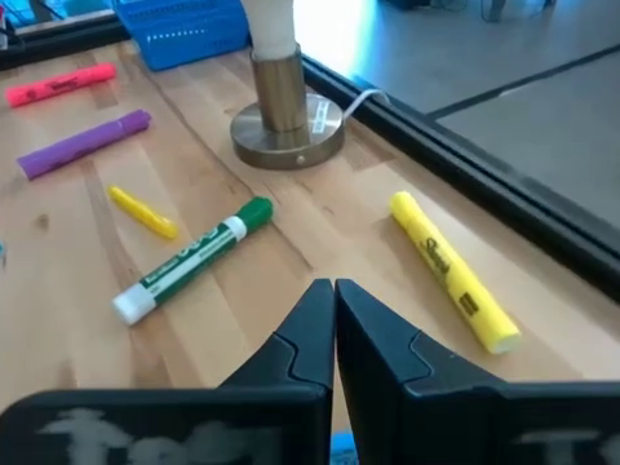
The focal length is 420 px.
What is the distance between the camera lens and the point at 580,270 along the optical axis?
250mm

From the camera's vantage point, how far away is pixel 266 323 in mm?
239

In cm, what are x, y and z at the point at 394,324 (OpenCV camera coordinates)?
(1.6, 1.7, 7.9)

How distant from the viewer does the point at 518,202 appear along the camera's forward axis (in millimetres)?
276

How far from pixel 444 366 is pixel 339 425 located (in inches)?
5.92

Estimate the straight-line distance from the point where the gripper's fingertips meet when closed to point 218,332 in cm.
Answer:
14.5

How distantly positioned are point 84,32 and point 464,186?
0.562 metres

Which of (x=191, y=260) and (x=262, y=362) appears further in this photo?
(x=191, y=260)

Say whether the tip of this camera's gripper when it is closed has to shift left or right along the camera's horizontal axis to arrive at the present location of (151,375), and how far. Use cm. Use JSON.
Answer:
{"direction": "left", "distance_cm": 9.1}

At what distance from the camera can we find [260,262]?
0.891 ft

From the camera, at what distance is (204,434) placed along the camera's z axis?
0.035m

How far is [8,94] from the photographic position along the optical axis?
17.63 inches

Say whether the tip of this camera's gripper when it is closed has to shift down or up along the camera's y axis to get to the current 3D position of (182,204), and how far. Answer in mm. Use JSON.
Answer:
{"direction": "up", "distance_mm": 39}

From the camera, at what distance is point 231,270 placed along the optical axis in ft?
0.879

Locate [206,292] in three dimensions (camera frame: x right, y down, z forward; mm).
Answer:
(-64, 37, 256)

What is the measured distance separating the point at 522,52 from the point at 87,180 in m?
2.865

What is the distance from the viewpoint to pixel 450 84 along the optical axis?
231.3 cm

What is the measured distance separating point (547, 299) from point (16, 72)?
0.642 metres

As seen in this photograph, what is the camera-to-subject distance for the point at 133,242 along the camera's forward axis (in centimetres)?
29.1

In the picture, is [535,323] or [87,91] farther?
[87,91]

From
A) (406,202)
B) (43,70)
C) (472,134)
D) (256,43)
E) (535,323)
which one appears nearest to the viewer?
(535,323)

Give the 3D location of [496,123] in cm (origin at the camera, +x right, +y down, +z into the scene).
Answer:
(88.4, -51.7, 200.3)

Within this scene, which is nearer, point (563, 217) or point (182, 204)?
point (563, 217)

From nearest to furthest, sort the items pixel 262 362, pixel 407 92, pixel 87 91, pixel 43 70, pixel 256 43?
pixel 262 362
pixel 256 43
pixel 87 91
pixel 43 70
pixel 407 92

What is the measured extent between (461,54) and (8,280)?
110.68 inches

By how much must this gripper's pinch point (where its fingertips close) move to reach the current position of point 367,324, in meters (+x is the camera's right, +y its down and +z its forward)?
(0.003, 0.000, -0.031)

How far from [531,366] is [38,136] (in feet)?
1.498
